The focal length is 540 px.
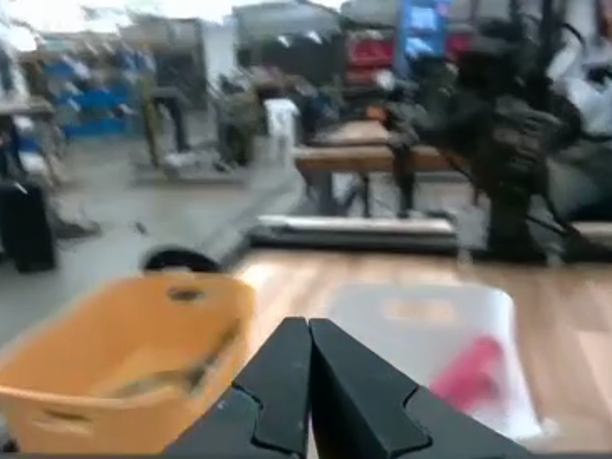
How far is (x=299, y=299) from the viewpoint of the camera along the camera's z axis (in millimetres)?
641

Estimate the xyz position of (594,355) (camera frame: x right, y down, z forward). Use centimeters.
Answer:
(25.3, 11.2, 49.4)

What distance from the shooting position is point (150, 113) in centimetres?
551.8

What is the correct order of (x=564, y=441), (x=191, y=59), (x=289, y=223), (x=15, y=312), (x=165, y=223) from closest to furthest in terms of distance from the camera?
(x=564, y=441)
(x=289, y=223)
(x=15, y=312)
(x=165, y=223)
(x=191, y=59)

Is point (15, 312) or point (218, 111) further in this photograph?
point (218, 111)

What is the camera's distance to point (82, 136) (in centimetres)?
544.7

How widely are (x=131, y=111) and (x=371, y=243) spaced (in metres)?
5.194

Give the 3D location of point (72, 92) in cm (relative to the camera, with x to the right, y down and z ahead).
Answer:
(-231.2, -135.5, 524.8)

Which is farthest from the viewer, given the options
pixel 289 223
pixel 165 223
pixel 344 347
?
pixel 165 223

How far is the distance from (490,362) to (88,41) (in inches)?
222.78

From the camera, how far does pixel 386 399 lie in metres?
0.070

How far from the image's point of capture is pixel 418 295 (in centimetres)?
45.3

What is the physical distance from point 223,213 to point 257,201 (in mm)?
418

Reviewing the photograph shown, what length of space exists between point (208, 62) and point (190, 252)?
5032 millimetres

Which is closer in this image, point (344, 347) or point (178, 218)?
point (344, 347)

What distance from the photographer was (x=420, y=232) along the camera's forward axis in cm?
84.9

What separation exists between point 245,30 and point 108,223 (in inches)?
89.80

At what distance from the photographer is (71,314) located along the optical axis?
429 millimetres

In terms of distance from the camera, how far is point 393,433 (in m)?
0.062

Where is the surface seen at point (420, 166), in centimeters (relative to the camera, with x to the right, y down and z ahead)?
(36.0, -20.0, 178.1)

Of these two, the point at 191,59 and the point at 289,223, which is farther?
the point at 191,59

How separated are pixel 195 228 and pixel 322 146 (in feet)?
8.139

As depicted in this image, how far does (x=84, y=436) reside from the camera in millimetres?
318
